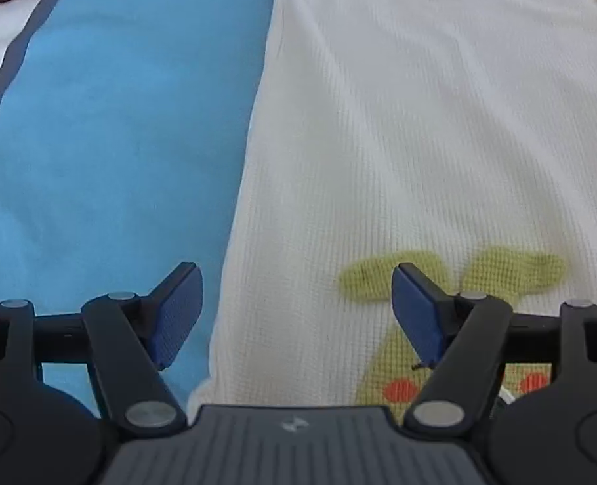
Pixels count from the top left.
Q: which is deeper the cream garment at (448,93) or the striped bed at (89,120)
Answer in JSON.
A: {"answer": "striped bed"}
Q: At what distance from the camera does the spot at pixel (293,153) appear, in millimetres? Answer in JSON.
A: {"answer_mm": 240}
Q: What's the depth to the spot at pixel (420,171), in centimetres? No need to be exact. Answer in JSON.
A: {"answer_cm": 22}
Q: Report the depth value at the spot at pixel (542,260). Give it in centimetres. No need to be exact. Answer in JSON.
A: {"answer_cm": 19}
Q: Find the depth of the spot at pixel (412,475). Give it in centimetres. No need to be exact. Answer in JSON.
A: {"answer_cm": 5}
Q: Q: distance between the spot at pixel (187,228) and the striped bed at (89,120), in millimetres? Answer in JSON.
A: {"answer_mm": 118}
